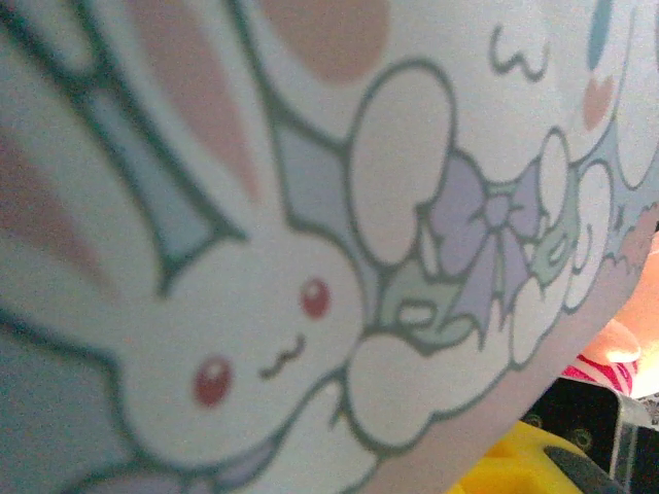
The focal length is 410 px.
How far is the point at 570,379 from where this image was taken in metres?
0.154

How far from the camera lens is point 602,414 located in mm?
143

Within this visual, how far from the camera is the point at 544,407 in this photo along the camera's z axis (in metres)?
0.156
